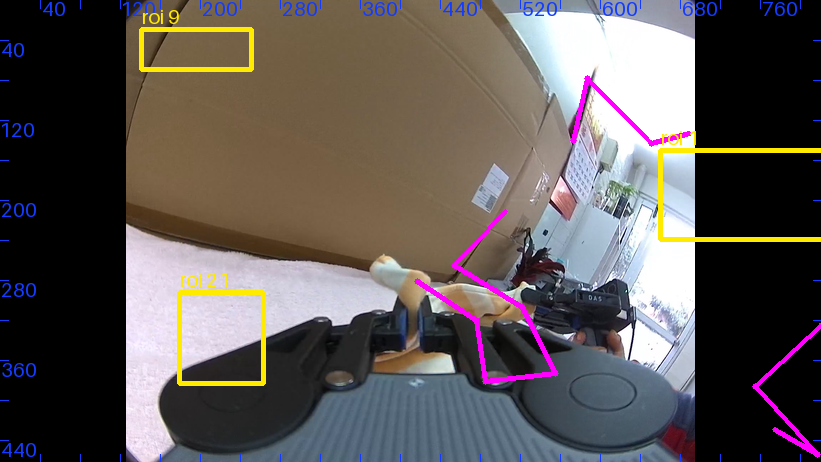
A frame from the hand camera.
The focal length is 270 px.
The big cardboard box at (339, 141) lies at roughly 31.5 cm from the camera.
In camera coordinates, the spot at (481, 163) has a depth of 48.6 cm.
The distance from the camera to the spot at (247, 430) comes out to 3.8 cm.
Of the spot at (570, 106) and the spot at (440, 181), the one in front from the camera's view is the spot at (440, 181).
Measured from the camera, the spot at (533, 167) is 61.5 cm away.
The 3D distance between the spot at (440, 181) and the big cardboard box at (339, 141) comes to 19.6 cm.
